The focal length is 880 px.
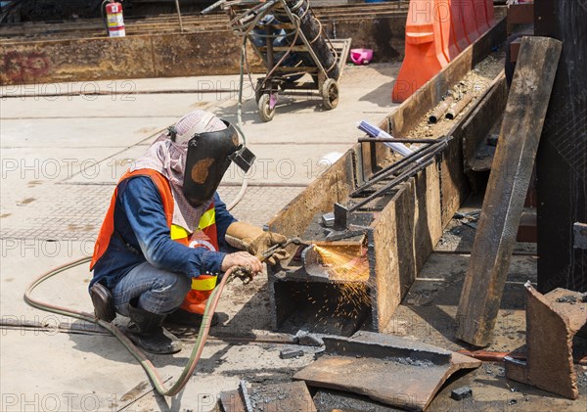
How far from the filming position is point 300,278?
4.89m

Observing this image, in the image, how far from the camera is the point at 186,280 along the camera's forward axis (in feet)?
15.8

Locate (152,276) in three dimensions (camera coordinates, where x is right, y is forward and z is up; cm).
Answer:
(-77, 476, -38)

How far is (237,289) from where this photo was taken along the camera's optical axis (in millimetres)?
5859

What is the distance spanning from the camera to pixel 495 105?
8742mm

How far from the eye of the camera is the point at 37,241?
7.02m

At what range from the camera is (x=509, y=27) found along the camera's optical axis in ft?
29.0

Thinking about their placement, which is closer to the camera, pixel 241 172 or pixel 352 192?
pixel 352 192

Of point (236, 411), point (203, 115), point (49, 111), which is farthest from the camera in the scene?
point (49, 111)

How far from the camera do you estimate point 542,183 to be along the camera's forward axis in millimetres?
4793

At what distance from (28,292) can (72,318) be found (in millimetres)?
535

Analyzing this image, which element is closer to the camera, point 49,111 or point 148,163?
point 148,163

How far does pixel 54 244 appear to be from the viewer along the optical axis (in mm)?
6922

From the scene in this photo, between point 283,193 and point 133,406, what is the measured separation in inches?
145

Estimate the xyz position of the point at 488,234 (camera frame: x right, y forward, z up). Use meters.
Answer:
(1.04, 4.69, -0.15)

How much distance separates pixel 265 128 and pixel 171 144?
5.56 m

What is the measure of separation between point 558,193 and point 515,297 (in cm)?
81

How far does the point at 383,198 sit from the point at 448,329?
1280 millimetres

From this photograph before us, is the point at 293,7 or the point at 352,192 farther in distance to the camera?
the point at 293,7

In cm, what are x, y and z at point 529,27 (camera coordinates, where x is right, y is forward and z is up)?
(285, 1060, 215)

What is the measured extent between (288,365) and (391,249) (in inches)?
36.8

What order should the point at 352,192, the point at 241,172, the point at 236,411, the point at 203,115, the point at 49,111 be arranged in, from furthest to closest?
the point at 49,111
the point at 241,172
the point at 352,192
the point at 203,115
the point at 236,411

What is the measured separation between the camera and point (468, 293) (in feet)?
15.5
